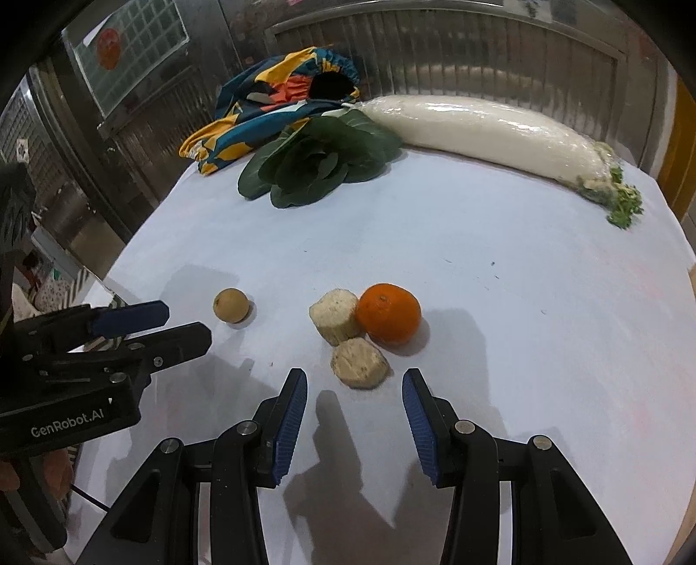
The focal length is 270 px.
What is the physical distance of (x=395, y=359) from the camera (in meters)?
0.144

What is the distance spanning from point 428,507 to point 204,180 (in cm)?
47.7

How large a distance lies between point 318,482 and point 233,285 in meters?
0.156

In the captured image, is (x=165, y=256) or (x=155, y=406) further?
(x=165, y=256)

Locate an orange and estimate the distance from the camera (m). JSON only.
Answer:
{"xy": [388, 313], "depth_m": 0.126}

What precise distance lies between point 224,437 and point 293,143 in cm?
22.1

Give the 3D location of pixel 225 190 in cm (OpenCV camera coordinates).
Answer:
(-16.4, -15.5, 30.0)

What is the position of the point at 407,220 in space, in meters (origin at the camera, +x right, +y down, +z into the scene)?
(0.045, -0.069, 0.198)

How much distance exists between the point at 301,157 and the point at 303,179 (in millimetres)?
23

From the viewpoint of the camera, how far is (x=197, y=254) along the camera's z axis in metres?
0.237

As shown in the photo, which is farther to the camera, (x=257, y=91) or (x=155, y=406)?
(x=257, y=91)

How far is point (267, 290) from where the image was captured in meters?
0.189

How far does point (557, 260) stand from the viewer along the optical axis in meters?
0.152

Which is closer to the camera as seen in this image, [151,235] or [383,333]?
[383,333]

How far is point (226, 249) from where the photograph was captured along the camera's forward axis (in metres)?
0.227

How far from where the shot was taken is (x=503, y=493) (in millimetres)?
93

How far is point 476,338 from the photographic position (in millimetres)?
139

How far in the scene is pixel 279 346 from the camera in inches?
6.40
